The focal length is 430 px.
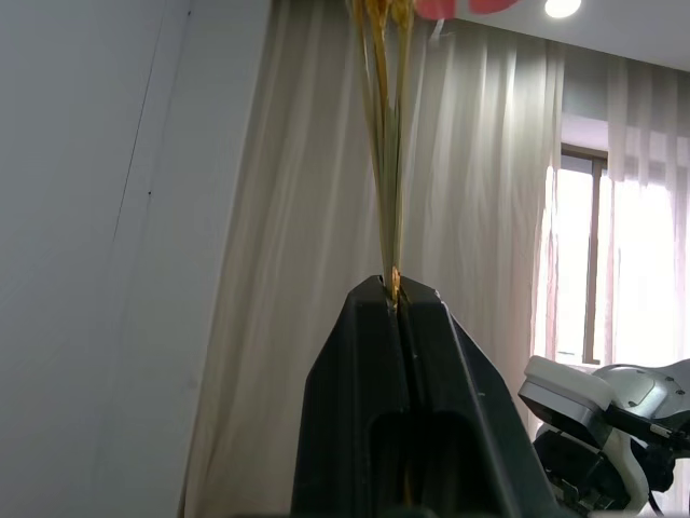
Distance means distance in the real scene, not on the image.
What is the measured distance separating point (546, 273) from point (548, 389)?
1.32 meters

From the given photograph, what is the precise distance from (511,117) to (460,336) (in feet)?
5.12

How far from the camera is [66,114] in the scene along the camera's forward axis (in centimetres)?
86.8

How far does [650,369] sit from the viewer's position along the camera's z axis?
0.861 feet

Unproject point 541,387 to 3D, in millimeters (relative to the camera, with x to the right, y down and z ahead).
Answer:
(113, 73, 242)

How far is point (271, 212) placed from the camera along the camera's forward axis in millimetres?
1297

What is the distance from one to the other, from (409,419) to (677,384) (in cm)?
27.7

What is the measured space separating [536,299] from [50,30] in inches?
57.66

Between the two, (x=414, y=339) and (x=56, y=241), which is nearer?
(x=414, y=339)

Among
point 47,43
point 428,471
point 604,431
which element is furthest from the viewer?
point 47,43

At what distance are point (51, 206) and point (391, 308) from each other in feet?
3.29

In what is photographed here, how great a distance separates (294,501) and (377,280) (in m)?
0.04

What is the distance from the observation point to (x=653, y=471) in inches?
9.69

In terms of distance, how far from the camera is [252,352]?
1241mm

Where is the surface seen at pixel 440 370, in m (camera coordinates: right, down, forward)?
(0.014, 0.017, 0.064)

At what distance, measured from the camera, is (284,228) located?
1296 millimetres

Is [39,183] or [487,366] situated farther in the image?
[39,183]

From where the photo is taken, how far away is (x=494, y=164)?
1424 millimetres

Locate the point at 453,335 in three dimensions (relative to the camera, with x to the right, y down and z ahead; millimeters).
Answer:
(18, 12, 70)

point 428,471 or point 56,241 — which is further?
point 56,241

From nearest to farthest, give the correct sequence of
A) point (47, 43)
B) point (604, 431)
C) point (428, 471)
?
point (428, 471), point (604, 431), point (47, 43)

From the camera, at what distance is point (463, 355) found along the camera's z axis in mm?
68

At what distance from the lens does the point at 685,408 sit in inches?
9.54
